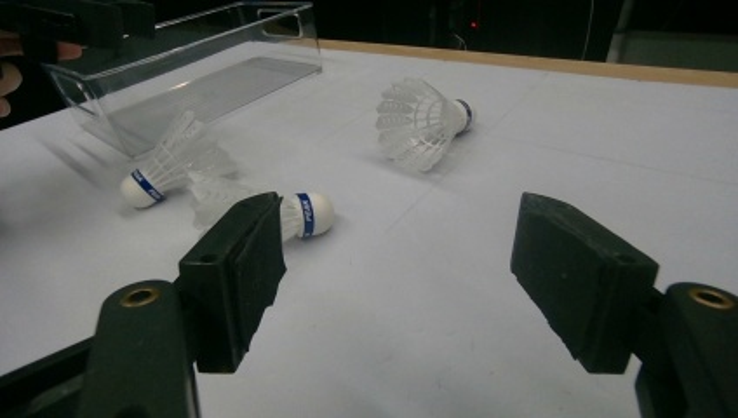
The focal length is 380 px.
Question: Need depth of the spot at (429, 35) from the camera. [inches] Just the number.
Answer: 68.9

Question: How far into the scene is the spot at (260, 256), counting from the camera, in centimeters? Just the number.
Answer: 8.6

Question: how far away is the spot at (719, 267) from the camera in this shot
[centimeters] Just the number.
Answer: 17.3

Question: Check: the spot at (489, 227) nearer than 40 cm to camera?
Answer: Yes

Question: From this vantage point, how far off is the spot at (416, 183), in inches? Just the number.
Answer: 10.1

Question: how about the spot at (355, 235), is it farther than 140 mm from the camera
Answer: Yes

